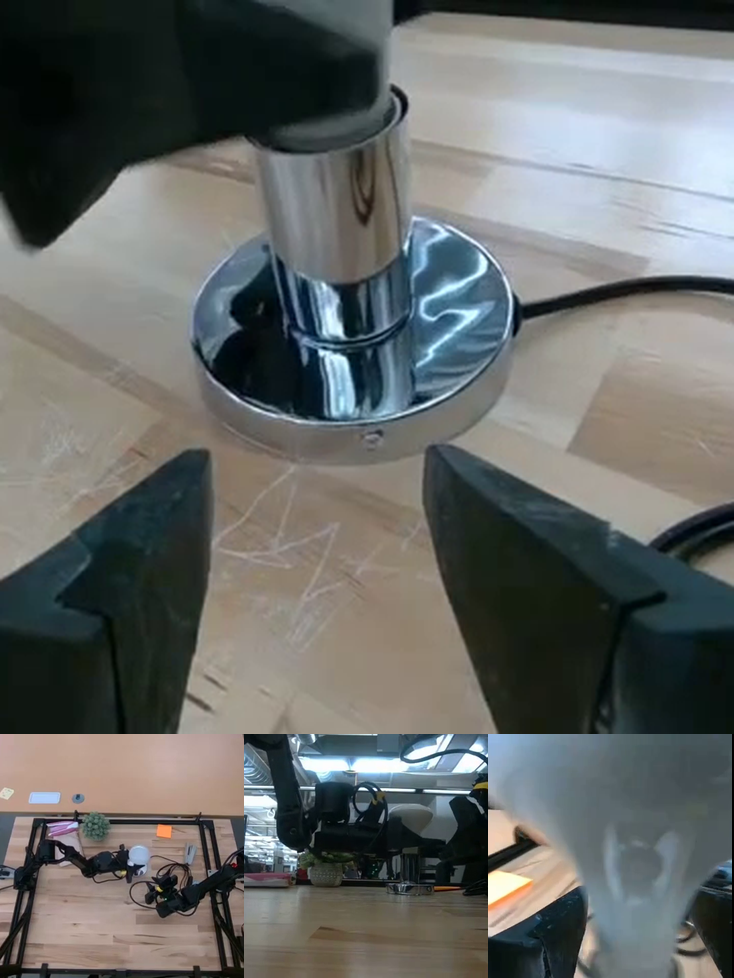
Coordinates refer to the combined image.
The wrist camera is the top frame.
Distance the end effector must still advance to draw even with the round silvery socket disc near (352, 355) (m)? Around 0.082 m to go.
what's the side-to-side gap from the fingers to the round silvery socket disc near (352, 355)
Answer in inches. Probably 0.5 in to the right.
